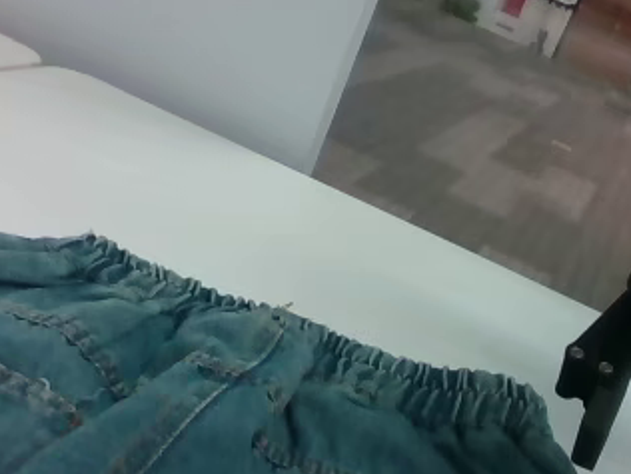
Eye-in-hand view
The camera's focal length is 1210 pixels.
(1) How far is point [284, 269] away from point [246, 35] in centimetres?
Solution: 27.8
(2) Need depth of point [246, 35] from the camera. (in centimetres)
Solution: 89.4
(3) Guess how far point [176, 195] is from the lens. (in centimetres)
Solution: 72.6
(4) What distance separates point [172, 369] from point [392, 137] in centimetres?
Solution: 369.0
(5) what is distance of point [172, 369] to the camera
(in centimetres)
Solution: 42.5
